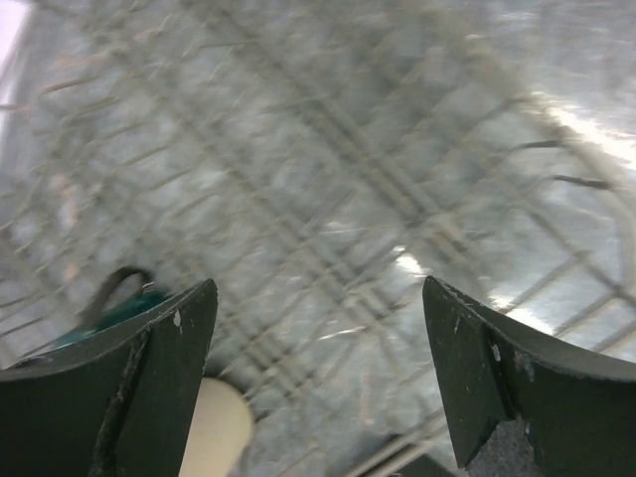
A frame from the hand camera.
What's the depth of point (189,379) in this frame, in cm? 11.9 cm
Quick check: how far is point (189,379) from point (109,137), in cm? 30.8 cm
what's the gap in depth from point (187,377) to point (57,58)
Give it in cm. 23.0 cm
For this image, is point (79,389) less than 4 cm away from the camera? no
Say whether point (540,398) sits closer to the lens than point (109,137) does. yes
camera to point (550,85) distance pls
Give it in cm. 25.6 cm
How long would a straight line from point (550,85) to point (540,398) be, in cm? 25.3 cm
